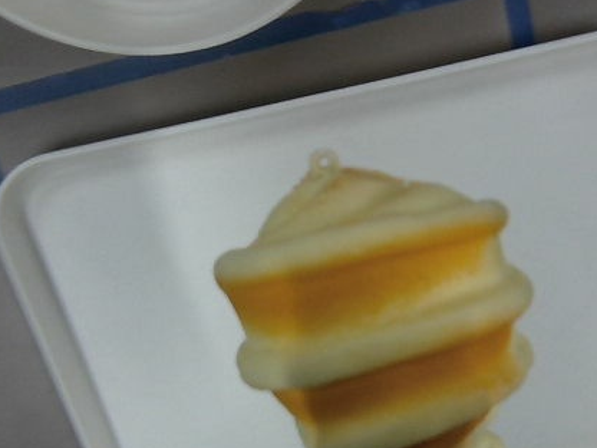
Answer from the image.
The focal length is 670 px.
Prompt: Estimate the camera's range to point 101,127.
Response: 11.7 in

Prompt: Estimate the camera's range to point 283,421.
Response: 13.2 in

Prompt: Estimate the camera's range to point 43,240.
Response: 12.3 in

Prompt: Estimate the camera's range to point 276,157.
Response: 11.6 in

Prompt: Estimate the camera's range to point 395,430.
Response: 4.8 in

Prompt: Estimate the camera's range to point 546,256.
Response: 11.8 in

